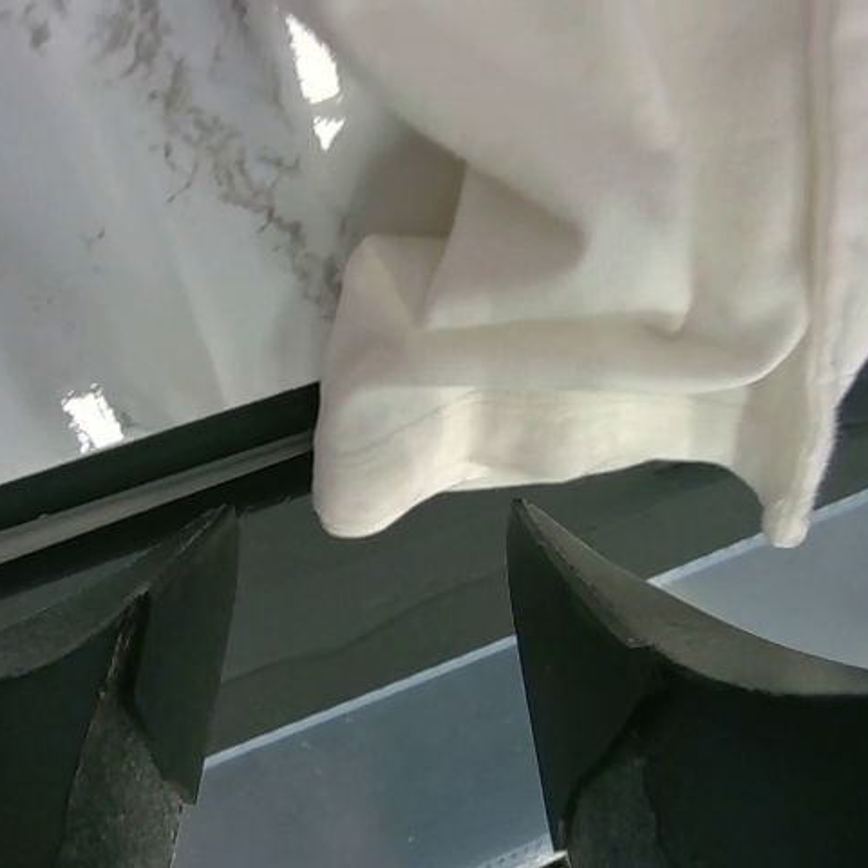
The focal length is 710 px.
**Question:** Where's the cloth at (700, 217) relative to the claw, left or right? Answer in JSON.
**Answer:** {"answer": "right"}

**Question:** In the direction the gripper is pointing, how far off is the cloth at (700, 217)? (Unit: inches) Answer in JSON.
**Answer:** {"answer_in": 1.2}

